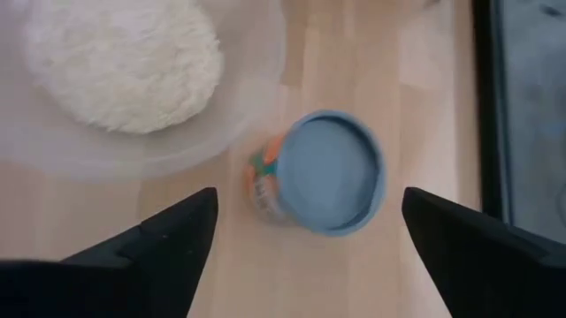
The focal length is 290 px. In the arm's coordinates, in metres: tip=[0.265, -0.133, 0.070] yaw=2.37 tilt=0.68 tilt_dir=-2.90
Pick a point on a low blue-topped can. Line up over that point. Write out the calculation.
Low blue-topped can: pixel (315, 171)
Spot straight below the gripper: (277, 209)
Gap right in the image ≈ 0.017 m
Gap up in the image ≈ 0.017 m
Image right, in the arm's axes = (cos(yaw), sin(yaw)) = (cos(2.37), sin(2.37)) = (-0.717, 0.697)
Image up, in the arm's axes = (-sin(yaw), cos(yaw)) = (-0.697, -0.717)
Move = gap right · image right + gap up · image up = 0.017 · (-0.717, 0.697) + 0.017 · (-0.697, -0.717) = (-0.024, 0.000) m
Goal = tip + move = (0.265, -0.133) + (-0.024, 0.000) = (0.241, -0.133) m
Distance to move = √((-0.024)² + 0.000²) = 0.024 m
Lined up before the move (within 0.02 m)? 0.024 ≥ 0.02, so no
